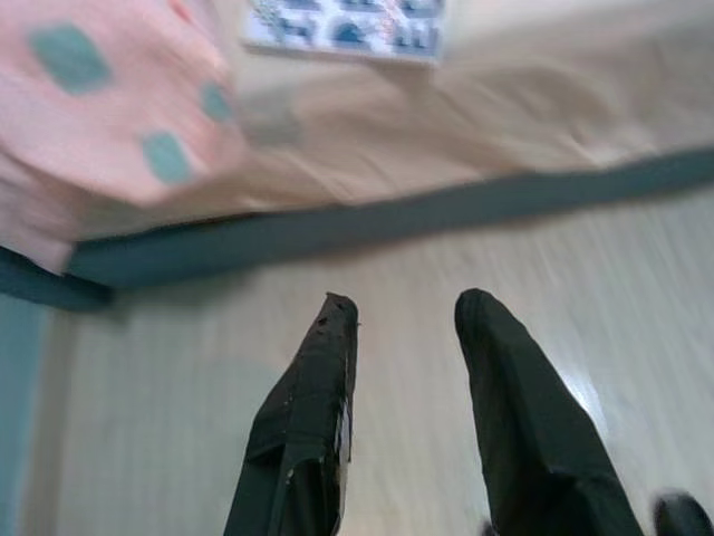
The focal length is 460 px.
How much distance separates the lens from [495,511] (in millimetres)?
74

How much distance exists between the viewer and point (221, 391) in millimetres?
797

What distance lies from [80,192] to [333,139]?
26.1 cm

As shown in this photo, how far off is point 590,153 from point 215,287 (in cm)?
67.3

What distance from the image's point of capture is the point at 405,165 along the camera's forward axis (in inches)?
21.89

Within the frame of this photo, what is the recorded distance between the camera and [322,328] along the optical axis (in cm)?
8.8

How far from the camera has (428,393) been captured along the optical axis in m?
0.72

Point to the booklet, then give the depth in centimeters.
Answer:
(347, 22), 43.9 centimeters

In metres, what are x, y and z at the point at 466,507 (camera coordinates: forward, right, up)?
(0.655, 0.161, -0.349)

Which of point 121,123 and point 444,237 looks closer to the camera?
point 121,123

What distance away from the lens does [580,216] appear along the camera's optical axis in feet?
2.56

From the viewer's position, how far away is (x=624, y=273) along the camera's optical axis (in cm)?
73.1

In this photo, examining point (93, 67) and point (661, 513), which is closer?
point (93, 67)

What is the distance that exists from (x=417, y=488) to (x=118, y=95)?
0.64 metres

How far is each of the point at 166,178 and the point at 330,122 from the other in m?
0.18

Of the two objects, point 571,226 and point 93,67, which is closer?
point 93,67

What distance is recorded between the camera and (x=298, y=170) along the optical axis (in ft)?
1.76

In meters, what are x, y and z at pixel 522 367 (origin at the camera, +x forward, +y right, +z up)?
(0.075, 0.028, -0.017)
